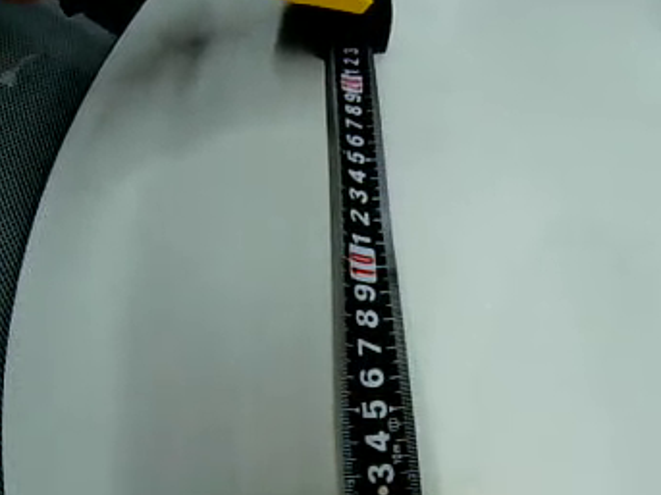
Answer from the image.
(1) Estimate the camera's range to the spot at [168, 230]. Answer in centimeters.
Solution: roughly 18 centimeters
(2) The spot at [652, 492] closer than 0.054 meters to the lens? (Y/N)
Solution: N
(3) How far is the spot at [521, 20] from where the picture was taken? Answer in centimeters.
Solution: roughly 21 centimeters
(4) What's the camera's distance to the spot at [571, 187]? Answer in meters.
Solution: roughly 0.15 meters
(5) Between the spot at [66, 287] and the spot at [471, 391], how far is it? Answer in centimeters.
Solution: roughly 19 centimeters
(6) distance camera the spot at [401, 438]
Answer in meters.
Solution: roughly 0.11 meters
